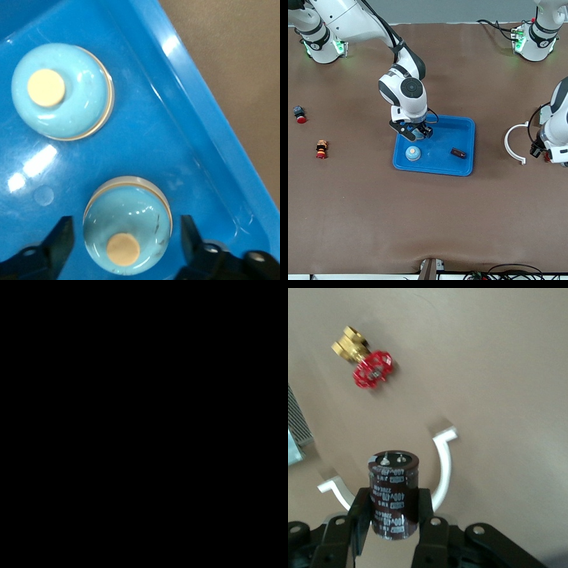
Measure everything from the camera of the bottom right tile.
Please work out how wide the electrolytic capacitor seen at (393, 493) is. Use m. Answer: 0.029 m
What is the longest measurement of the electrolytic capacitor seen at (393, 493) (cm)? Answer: 5.4 cm
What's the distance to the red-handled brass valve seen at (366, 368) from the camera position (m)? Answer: 0.271 m
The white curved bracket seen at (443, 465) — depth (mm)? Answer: 291 mm
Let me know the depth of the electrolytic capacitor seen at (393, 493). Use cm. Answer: 14.3 cm
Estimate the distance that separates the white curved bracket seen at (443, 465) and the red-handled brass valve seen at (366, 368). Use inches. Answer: 5.6 in
